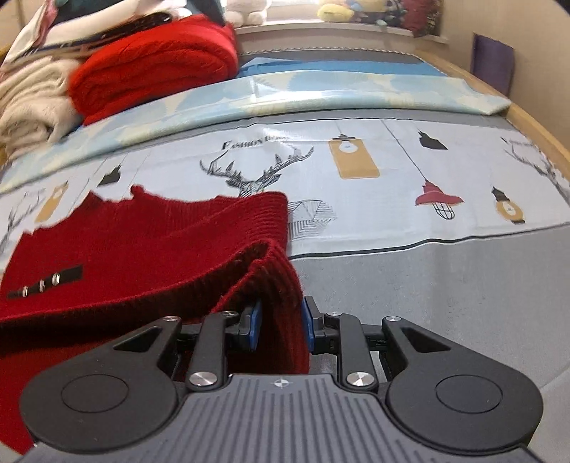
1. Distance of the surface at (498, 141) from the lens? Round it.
Looks like 41 cm.
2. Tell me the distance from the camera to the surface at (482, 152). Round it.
Around 39 cm.
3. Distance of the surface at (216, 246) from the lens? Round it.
Somewhere near 24 cm.
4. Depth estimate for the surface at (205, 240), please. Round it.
The depth is 24 cm.
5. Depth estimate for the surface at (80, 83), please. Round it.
Maybe 56 cm.
